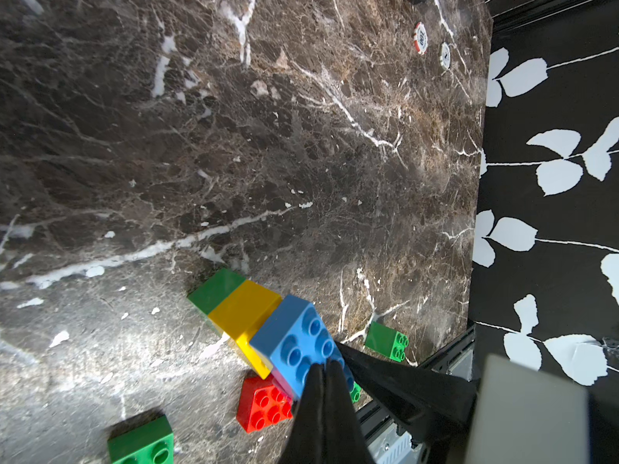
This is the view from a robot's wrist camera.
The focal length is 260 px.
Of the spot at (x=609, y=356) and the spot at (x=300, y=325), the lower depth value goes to the spot at (x=300, y=325).
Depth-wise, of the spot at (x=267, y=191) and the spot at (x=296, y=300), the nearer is the spot at (x=296, y=300).
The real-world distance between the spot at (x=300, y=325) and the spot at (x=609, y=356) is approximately 30.1 inches.
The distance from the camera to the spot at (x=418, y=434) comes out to 5.9 inches.
